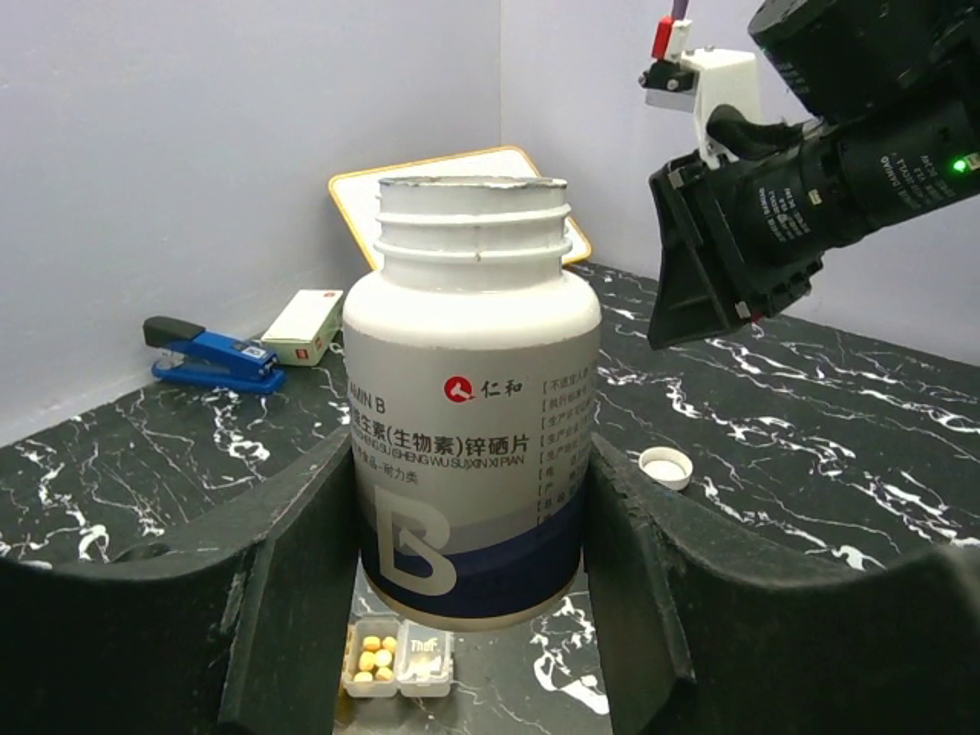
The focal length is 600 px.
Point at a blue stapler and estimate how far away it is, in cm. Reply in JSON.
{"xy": [205, 359], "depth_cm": 59.5}
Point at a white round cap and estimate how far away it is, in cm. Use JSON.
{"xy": [668, 466], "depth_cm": 47.7}
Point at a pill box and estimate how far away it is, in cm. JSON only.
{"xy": [423, 654], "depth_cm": 32.4}
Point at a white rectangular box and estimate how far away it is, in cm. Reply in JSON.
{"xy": [300, 333], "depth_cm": 62.2}
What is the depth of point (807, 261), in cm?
33.4
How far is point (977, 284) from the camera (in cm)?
59.7
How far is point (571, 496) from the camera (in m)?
0.119
